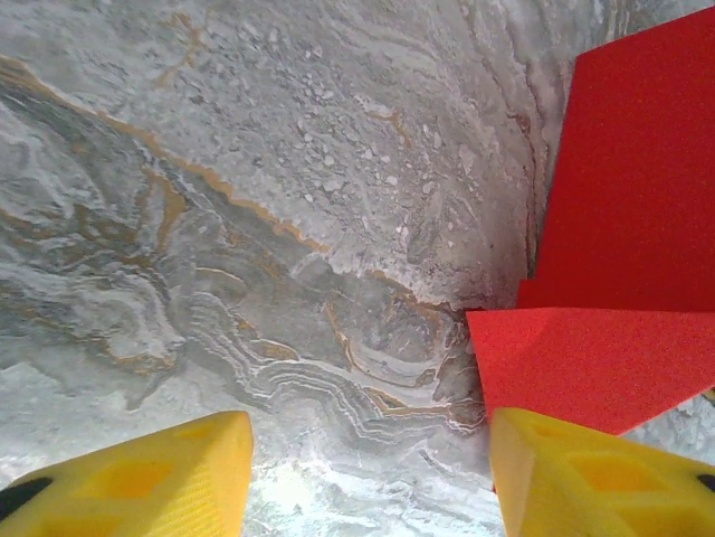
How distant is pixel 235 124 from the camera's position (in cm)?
12.3

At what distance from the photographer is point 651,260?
157 millimetres

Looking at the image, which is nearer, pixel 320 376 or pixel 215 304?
pixel 215 304

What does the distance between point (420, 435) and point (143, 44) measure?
0.532ft

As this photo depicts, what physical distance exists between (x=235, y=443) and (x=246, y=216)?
0.067 metres

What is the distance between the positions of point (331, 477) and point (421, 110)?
0.135 meters

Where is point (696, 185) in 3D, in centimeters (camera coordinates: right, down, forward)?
(11.6, -2.9, 15.1)

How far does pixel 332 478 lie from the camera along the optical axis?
159 mm

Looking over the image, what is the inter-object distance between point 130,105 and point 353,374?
10.7cm

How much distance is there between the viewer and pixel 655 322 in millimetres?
149

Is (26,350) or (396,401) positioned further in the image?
(396,401)

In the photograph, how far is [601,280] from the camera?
0.555 ft

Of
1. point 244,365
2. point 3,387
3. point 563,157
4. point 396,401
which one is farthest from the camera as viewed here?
point 563,157

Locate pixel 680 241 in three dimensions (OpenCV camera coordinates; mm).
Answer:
(111, -10, 151)

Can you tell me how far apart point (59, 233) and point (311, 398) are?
89 mm

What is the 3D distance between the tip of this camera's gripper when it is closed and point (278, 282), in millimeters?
60

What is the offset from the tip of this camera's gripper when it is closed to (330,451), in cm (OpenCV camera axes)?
(-1.3, 3.0, 6.4)

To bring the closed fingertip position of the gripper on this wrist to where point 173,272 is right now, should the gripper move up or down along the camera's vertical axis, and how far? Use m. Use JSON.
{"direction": "up", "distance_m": 0.034}

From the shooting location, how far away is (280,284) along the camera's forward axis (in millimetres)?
137

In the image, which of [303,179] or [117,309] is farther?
[303,179]

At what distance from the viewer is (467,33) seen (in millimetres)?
157

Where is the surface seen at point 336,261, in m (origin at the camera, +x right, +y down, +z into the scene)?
(-0.009, -0.003, 0.146)

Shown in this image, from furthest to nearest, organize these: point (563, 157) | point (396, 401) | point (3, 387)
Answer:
point (563, 157), point (396, 401), point (3, 387)

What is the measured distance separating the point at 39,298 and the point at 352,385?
0.318ft

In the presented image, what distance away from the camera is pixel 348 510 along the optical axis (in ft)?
0.542

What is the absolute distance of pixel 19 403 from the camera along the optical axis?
0.107 meters

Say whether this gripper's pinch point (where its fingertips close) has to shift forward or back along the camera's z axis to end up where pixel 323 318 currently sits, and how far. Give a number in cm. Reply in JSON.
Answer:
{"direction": "forward", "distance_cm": 5.4}
